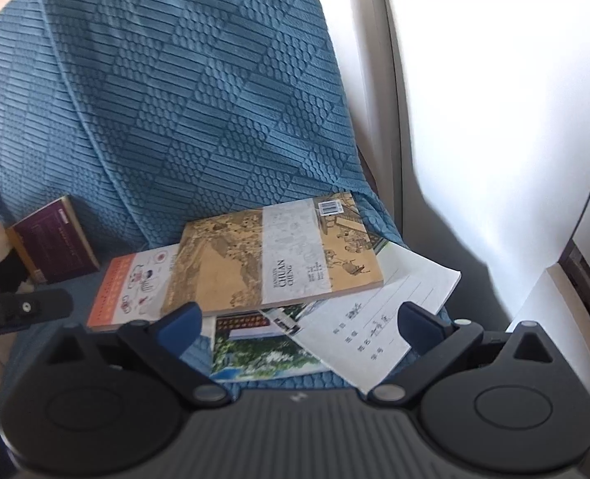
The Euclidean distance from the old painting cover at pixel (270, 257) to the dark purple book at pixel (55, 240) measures 17 in.
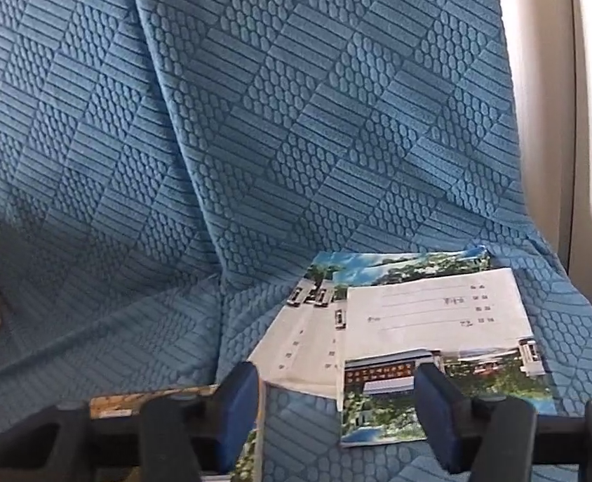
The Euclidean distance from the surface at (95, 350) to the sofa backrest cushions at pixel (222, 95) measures 13 in.
